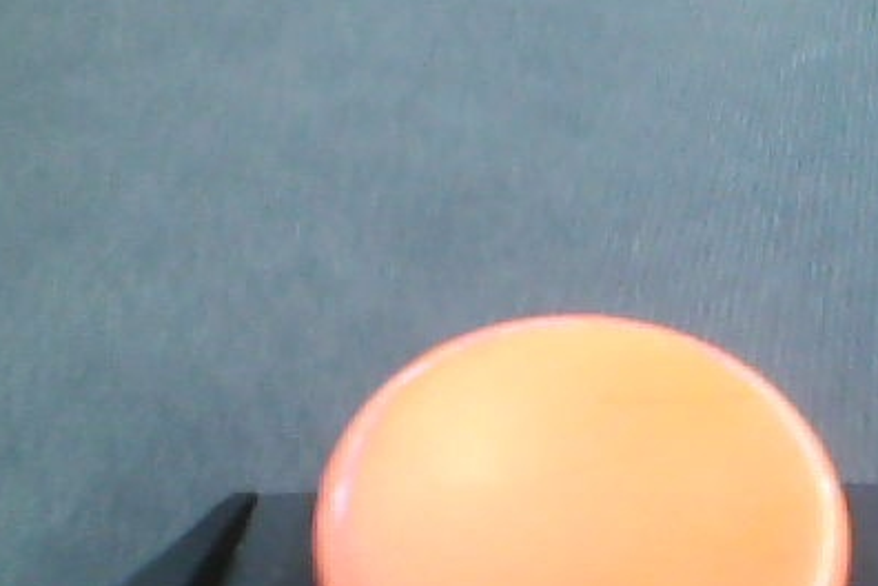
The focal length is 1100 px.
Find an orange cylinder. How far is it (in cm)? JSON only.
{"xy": [579, 540], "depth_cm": 8.8}
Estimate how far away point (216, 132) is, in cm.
24.8
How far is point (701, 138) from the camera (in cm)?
26.2
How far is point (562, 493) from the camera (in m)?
0.09
